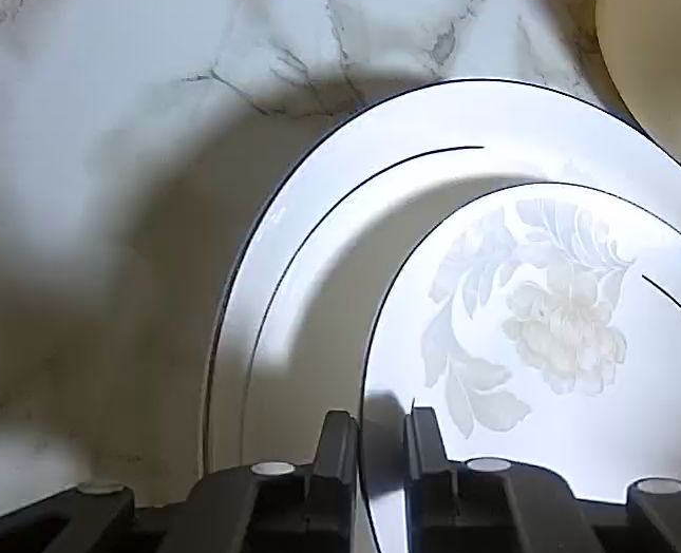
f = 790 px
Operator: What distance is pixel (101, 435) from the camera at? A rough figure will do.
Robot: 0.17 meters
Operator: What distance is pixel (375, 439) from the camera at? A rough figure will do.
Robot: 0.16 meters
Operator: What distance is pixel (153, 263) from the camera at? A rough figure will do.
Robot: 0.19 meters
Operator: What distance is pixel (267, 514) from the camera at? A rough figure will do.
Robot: 0.10 meters
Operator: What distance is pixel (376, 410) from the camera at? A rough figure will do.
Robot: 0.17 meters
